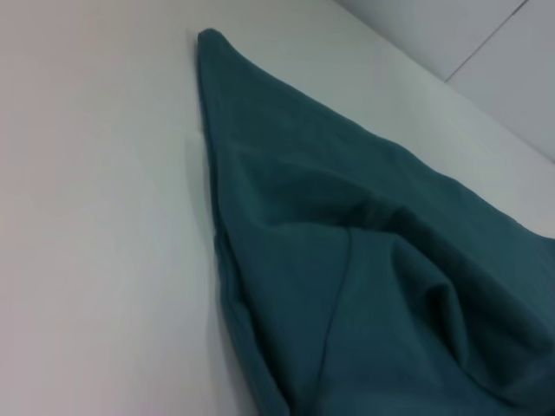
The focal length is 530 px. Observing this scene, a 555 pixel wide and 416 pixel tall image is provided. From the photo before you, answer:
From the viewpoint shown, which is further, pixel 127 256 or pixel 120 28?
pixel 120 28

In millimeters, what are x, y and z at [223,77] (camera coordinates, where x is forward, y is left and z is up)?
(401, 37, 102)

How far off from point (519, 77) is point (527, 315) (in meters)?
0.772

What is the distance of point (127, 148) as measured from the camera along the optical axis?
0.922ft

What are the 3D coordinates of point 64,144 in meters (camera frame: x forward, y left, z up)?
(0.254, 0.099, 0.032)

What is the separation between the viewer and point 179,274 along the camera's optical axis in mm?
243

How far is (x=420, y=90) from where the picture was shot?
78.2cm

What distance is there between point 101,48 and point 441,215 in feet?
1.063

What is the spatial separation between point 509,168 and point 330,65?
370mm

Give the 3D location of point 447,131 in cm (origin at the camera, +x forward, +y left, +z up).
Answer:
(72.4, -23.9, 11.0)

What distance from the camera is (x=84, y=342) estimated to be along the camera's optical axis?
19.2cm

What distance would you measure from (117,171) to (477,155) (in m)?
0.596

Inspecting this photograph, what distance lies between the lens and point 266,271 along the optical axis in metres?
0.264

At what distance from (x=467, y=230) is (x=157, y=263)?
353 mm

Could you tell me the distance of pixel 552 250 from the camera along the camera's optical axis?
2.054 feet

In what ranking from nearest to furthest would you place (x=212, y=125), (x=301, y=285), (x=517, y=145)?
(x=301, y=285)
(x=212, y=125)
(x=517, y=145)

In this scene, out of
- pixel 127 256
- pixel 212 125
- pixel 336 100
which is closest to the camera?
pixel 127 256

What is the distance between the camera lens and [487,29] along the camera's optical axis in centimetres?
88.8

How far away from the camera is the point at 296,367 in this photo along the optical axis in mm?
234

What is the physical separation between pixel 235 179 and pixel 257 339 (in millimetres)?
103

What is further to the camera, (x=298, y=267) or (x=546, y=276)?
(x=546, y=276)

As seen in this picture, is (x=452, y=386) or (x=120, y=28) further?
(x=120, y=28)

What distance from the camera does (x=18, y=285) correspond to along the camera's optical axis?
19.1cm
